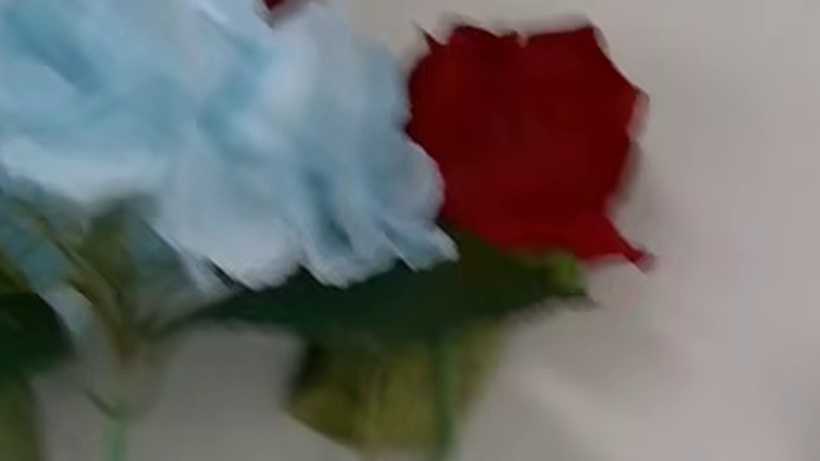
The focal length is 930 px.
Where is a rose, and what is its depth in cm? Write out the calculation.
Location: (511, 140)
Opposite edges: (419, 143), (632, 143)
Span in the image = 632 - 419 = 213 px
Physical span ≈ 5.6 cm
Distance = focal length · physical span / span in the image = 930 · 5.6 / 213 = 24.5 cm
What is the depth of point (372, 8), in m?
0.329
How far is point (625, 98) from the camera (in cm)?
24.4
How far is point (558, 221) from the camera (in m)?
0.249
